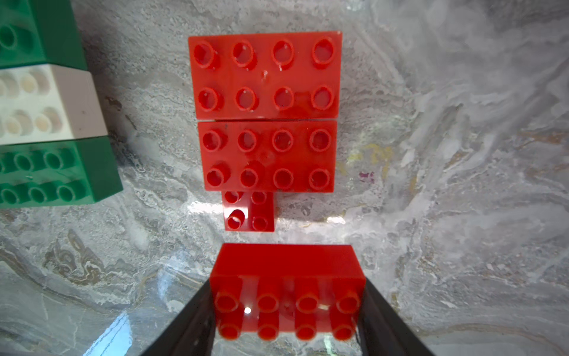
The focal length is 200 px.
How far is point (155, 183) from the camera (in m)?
0.143
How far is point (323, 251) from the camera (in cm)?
9.0
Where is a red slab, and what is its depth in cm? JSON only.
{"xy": [247, 206], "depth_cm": 12.0}
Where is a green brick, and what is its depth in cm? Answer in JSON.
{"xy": [58, 172], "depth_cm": 10.2}
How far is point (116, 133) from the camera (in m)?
0.136
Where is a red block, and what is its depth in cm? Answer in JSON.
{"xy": [261, 76], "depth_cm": 8.4}
